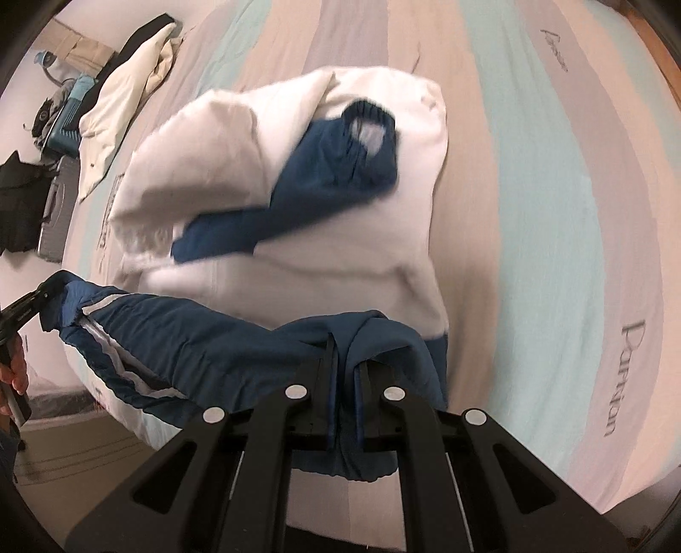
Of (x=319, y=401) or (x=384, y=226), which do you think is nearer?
(x=319, y=401)

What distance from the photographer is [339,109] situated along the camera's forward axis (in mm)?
290

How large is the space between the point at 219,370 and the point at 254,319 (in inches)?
6.57

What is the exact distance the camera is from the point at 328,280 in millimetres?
263

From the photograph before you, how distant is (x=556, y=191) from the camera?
8.44 inches

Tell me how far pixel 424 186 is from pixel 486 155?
0.298 ft

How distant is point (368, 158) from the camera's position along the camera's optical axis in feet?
0.778

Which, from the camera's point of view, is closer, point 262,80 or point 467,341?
point 467,341

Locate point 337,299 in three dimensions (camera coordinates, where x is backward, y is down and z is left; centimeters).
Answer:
(-26.0, 2.2, 0.8)

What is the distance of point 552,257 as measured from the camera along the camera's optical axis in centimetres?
21.6

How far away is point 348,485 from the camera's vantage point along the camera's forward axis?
0.248 meters

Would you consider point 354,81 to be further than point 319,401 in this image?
Yes

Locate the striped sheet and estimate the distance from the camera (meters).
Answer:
[553, 213], 0.215 meters

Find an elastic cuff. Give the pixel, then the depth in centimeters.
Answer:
[366, 128], 24.4 centimeters

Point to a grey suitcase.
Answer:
(53,213)

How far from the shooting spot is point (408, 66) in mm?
292

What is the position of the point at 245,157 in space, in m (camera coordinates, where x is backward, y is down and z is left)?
(-0.232, -0.122, 0.101)

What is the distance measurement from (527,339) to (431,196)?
18.2cm

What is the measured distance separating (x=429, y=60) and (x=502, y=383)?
1.484 feet

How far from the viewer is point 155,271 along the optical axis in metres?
0.349
